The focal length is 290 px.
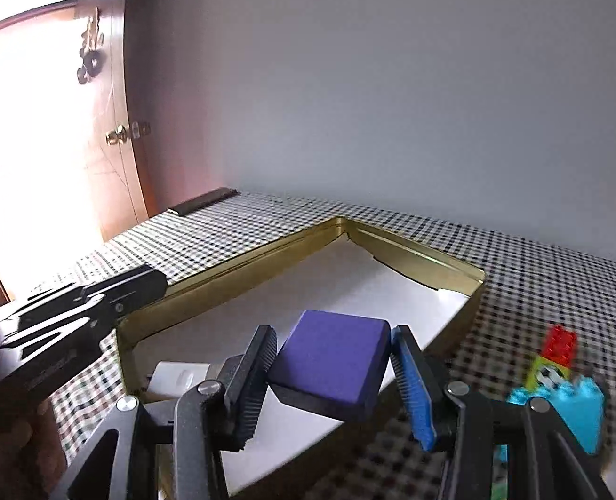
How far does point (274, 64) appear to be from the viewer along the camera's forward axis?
0.51 meters

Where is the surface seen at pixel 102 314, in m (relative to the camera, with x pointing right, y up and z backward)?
(-0.100, -0.030, -0.112)

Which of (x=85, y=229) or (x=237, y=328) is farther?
(x=85, y=229)

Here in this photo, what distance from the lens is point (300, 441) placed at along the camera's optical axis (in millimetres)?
155

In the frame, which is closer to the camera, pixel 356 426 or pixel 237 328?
pixel 356 426

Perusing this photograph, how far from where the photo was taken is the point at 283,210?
1.765ft

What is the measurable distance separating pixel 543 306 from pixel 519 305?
0.111 ft

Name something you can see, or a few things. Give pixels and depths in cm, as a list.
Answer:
- purple block [333, 361]: 9.5 cm
- gold tin [422, 257]: 27.7 cm

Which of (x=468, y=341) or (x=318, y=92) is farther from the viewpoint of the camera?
(x=318, y=92)

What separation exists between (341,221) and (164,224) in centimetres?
38.5

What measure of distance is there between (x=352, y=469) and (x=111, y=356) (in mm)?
247

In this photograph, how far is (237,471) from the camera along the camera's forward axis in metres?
0.14

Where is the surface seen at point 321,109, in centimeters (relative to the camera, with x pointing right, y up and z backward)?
(2.1, 26.7, -50.3)

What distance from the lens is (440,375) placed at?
0.08m

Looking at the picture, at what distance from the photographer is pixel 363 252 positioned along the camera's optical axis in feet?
1.12

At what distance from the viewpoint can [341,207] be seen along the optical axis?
526 millimetres

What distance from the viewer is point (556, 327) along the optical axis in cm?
18.2

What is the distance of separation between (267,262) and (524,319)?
11.02 inches
